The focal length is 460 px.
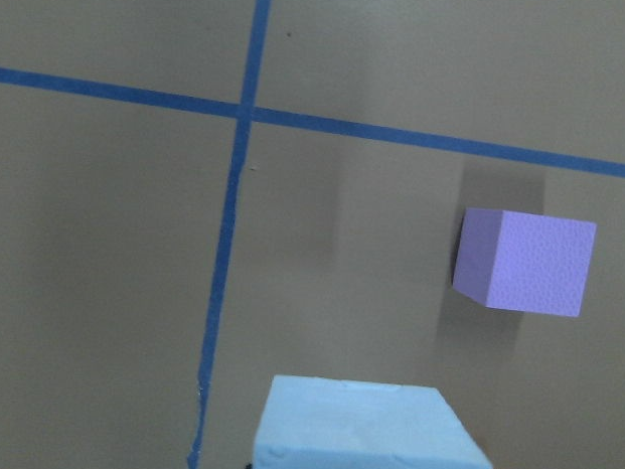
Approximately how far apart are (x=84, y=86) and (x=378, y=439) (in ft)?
0.983

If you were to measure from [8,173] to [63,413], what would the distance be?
17.4 cm

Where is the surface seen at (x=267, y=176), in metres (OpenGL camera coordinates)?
(-0.032, 0.041, -0.327)

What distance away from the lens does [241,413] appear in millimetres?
344

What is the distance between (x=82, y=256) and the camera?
325mm

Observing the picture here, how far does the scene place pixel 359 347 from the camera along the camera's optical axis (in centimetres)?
34.5

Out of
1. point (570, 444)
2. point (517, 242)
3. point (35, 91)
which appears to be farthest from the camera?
point (570, 444)

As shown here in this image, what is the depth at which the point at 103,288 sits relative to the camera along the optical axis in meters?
0.328

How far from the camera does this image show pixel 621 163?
342 millimetres

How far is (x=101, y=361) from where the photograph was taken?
0.333 metres

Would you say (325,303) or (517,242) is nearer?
(517,242)

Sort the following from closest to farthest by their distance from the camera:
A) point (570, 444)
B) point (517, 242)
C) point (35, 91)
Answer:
point (517, 242)
point (35, 91)
point (570, 444)

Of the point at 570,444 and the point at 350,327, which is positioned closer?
the point at 350,327

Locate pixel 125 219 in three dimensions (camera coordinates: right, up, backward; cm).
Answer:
(-13.0, 1.0, -32.5)

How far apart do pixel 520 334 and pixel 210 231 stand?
24.4 cm

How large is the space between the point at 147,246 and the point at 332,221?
0.432 ft

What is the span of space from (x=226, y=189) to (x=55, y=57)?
0.467 feet

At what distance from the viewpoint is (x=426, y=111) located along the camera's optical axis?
1.079ft

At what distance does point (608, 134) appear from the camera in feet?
1.112

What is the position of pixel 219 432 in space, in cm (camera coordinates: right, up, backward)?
(-6.9, -14.7, -34.5)

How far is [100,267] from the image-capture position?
12.87 inches

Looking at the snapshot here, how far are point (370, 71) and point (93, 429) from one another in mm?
325

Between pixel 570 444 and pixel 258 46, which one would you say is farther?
pixel 570 444
